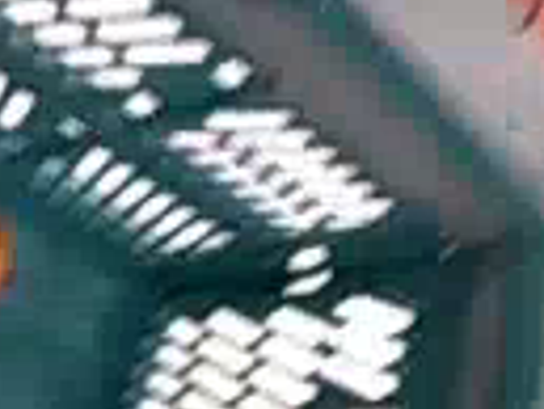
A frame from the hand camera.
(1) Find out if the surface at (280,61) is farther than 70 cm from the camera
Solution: No
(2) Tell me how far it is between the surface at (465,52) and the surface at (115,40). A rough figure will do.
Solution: 228 cm
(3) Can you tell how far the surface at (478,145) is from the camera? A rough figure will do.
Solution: 33 cm
